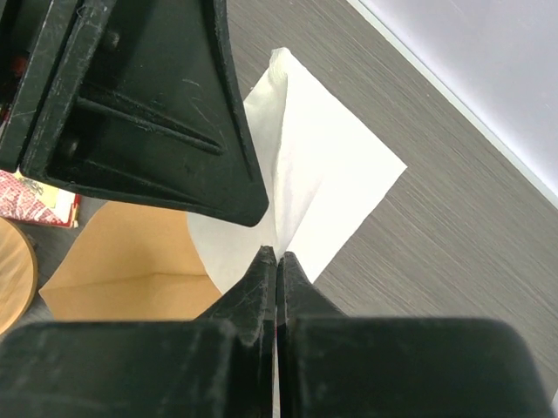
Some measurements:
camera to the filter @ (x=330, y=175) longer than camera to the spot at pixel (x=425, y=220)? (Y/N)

N

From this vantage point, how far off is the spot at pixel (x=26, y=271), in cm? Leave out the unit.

31.3

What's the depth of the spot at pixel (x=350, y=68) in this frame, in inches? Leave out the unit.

21.3

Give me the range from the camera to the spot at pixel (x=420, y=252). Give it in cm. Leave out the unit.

52.8

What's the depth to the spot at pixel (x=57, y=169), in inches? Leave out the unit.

3.9

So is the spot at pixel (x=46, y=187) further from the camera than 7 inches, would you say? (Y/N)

Y

